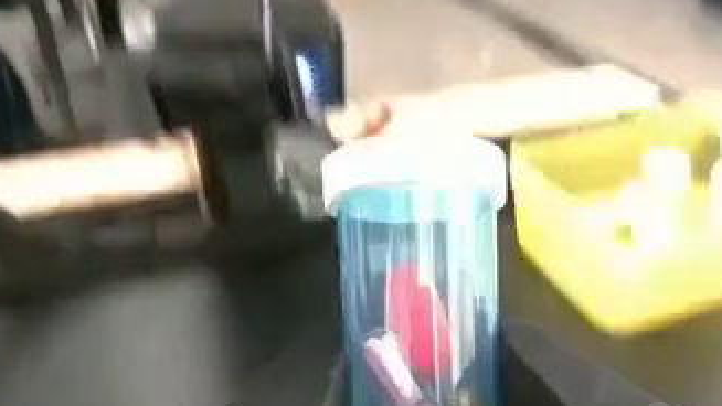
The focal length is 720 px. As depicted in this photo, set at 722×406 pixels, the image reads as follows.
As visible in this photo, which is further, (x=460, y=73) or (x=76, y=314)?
(x=460, y=73)

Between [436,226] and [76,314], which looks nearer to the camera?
[436,226]

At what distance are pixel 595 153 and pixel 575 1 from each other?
10.149ft

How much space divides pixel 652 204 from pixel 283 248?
232 mm

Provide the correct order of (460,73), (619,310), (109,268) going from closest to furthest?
(619,310) < (109,268) < (460,73)

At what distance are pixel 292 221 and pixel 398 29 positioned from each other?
2.703m

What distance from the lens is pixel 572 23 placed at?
121.15 inches

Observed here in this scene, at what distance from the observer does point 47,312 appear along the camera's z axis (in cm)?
42.9

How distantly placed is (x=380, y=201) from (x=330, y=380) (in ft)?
0.076

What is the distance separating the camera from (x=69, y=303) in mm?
434

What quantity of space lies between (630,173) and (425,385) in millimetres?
425

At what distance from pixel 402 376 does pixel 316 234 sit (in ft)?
1.300

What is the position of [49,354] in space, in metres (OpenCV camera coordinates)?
(-0.175, 0.085, 0.400)

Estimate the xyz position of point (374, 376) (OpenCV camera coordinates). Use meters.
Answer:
(0.002, 0.021, 0.088)

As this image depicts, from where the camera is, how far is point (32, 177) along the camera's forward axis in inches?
21.99

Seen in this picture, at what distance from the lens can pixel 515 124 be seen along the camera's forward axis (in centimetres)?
59.4

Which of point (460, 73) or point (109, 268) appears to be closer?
point (109, 268)

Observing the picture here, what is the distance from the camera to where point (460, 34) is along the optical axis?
9.874 ft

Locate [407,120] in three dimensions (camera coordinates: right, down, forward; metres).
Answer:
(0.039, -0.069, 0.611)

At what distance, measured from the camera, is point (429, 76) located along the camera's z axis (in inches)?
105.14

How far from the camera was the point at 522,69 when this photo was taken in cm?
268.1

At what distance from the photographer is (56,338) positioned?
0.410 metres

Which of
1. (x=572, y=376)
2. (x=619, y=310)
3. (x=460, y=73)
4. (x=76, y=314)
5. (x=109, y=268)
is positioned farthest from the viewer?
(x=460, y=73)
